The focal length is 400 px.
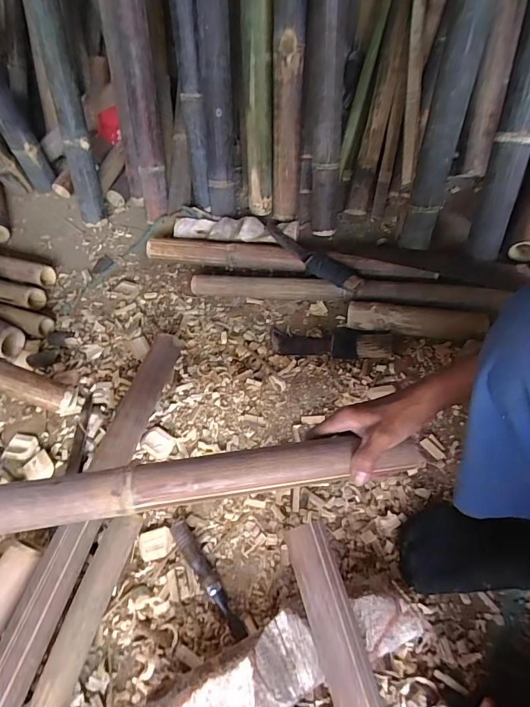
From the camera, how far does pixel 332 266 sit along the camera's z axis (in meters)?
0.809

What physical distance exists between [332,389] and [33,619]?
0.543 meters

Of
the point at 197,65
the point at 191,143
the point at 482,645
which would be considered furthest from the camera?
the point at 191,143

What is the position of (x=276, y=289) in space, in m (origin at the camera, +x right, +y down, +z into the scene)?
(0.023, -0.132, 0.822)

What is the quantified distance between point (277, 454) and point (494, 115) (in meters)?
0.948

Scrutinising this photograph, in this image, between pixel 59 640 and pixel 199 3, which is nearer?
pixel 59 640

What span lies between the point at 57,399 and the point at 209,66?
0.734m

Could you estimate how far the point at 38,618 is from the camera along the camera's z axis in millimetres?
515

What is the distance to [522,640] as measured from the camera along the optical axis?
0.493m

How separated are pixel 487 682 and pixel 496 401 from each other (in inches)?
14.70

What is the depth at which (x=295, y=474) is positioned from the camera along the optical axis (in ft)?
1.539

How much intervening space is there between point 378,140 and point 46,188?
0.939 m

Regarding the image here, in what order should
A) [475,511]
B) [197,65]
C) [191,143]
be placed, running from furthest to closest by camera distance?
1. [191,143]
2. [197,65]
3. [475,511]

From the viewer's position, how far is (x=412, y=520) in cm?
57.4

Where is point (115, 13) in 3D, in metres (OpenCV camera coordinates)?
(-0.302, -0.687, 0.801)

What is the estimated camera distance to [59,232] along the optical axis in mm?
1062

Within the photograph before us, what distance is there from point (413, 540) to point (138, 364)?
0.567m

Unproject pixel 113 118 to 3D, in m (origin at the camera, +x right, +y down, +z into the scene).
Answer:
(-0.412, -0.639, 1.076)

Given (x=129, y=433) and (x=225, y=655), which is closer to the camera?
(x=225, y=655)

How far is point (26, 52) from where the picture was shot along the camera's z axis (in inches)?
45.78

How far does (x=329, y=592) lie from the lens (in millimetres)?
448

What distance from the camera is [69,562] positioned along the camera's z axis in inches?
21.84

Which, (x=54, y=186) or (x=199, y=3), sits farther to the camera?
(x=54, y=186)
